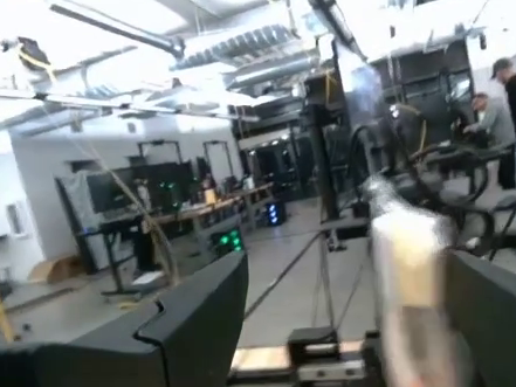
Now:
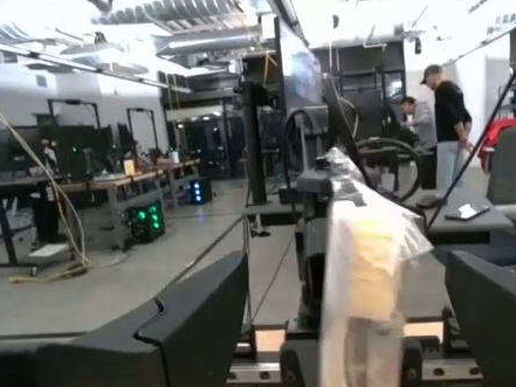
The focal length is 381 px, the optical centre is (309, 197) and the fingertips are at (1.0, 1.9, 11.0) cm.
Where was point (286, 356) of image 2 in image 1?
[366, 353]
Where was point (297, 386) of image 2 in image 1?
[378, 379]
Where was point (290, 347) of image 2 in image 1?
[369, 346]
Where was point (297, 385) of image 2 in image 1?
[378, 378]
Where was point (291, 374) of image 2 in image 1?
[373, 369]
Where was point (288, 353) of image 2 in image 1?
[368, 351]
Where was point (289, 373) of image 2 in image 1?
[372, 368]
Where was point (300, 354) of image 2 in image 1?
[376, 351]
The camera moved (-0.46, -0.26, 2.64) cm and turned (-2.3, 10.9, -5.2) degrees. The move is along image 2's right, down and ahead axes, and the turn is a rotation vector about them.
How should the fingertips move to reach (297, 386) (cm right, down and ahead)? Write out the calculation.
Same point in image 1: (378, 379)
Lens distortion: small
Without the rotation = (378, 379) rotated by (2.3, -10.9, 5.2) degrees = (289, 361)
Shift in y = 361 - 386 = -25 px
Pixels from centre = 361 - 197 = 164 px
Depth = (focal length × move down - pixels from centre × move ahead) / shift = (381 × (-0.26) - 164 × 2.64) / (-25) = (-99.06 - 432.96) / (-25) = -532.02 / (-25) = 21.3 cm
Right of the camera = (x - centre x) × depth / focal length = (297 - 309) × 21.3 / 381 = -0.7 cm
Down from the camera = (y - centre y) × depth / focal length = (386 - 197) × 21.3 / 381 = 10.6 cm
From the fingertips = (right, down, depth) - fingertips = (-0.7, 10.6, 21.3) - (1.0, 1.9, 11.0) = (-1.7, 8.7, 10.3) cm
Would the fingertips close on that exact spot? no
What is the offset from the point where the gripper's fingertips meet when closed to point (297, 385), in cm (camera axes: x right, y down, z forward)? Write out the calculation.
Same point in image 1: (378, 378)
Lens distortion: small
Without the rotation = (378, 378) rotated by (2.3, -10.9, 5.2) degrees = (289, 360)
Shift in y = 360 - 385 = -25 px
Pixels from centre = 360 - 197 = 163 px
Depth = (focal length × move down - pixels from centre × move ahead) / shift = (381 × (-0.26) - 163 × 2.64) / (-25) = (-99.06 - 430.32) / (-25) = -529.38 / (-25) = 21.2 cm
Right of the camera = (x - centre x) × depth / focal length = (297 - 309) × 21.2 / 381 = -0.7 cm
Down from the camera = (y - centre y) × depth / focal length = (385 - 197) × 21.2 / 381 = 10.5 cm
From the fingertips = (right, down, depth) - fingertips = (-0.7, 10.5, 21.2) - (1.0, 1.9, 11.0) = (-1.7, 8.6, 10.2) cm
Would the fingertips close on that exact spot? no
